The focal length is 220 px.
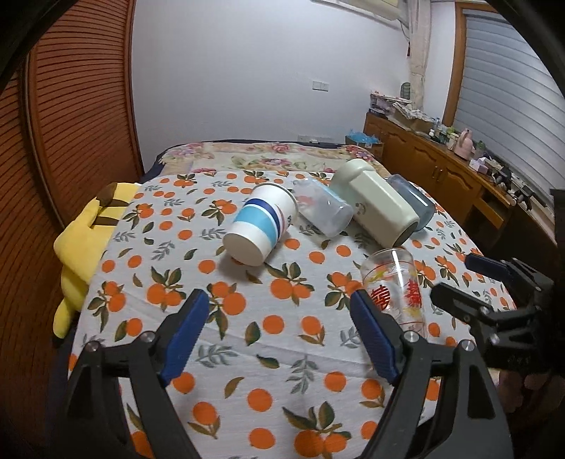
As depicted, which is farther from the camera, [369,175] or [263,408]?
[369,175]

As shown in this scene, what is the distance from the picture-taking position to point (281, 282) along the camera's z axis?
9.34 inches

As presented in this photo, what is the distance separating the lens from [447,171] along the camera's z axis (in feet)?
3.820

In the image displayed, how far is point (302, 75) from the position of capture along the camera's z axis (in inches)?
65.80

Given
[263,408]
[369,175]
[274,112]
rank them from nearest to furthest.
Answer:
1. [263,408]
2. [369,175]
3. [274,112]

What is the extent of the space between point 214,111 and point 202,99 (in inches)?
6.94

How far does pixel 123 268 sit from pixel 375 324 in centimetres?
27.4

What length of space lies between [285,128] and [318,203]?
2035 mm

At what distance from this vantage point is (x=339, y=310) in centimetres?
21.5

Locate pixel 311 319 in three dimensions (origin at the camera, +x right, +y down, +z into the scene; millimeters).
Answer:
(32, 85, 205)

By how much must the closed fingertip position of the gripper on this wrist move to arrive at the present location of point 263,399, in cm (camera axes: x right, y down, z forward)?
(-1.4, 10.1, 1.1)

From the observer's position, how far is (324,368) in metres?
0.166

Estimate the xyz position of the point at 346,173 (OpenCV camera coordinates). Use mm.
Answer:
(98, -89, 301)

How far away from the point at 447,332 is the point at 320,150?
4.441ft

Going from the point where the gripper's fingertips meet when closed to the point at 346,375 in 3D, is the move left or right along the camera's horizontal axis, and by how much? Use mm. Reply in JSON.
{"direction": "right", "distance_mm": 61}

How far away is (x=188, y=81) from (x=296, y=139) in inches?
49.75

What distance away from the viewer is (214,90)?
5.326 feet

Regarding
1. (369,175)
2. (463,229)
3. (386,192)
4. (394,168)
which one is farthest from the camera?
(394,168)

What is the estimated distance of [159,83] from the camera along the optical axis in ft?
4.653

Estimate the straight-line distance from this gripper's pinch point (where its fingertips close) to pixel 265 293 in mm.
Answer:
98

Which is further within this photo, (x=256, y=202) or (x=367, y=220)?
(x=367, y=220)

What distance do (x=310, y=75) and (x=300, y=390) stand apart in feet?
7.501

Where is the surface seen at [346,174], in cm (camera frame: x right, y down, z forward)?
(9.7, -8.8, 30.1)

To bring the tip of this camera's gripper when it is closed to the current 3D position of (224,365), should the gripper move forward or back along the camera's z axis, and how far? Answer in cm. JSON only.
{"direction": "forward", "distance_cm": 3.0}

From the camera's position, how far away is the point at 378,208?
26.8 centimetres

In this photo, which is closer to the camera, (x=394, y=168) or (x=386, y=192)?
(x=386, y=192)

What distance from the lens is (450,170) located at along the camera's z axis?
1.138m
